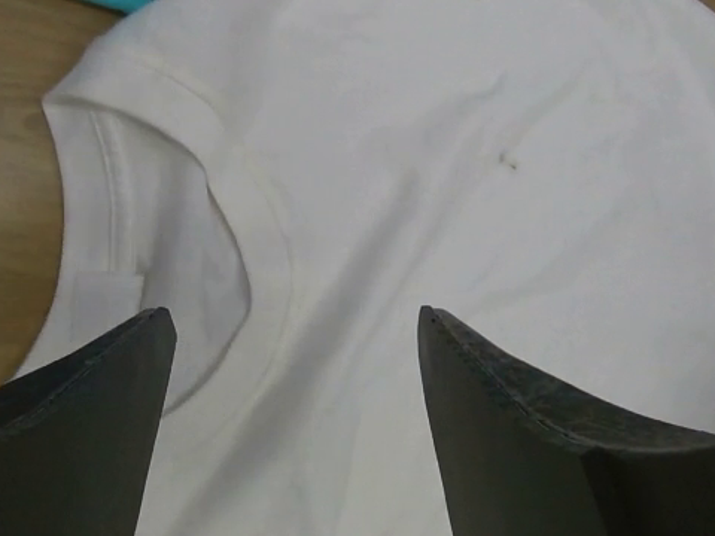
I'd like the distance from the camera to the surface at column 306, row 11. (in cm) 27.6 centimeters
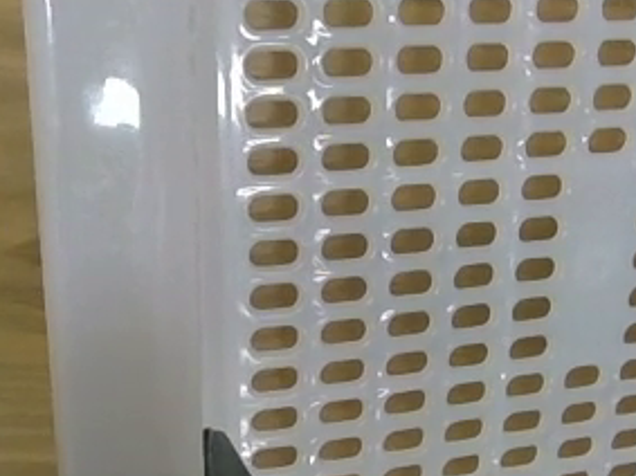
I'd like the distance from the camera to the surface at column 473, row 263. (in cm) 20.7 centimeters
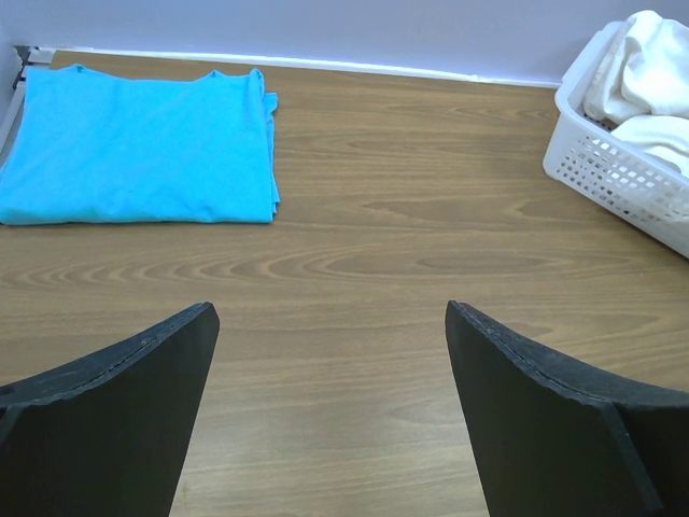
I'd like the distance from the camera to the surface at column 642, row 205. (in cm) 48.2 centimeters
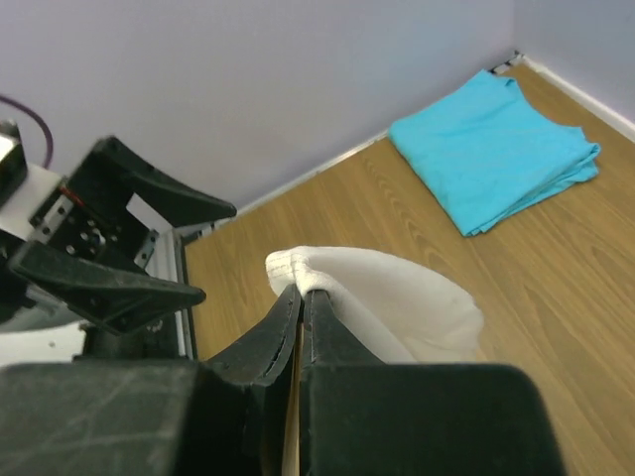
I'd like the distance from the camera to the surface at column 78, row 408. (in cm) 3.2 centimeters
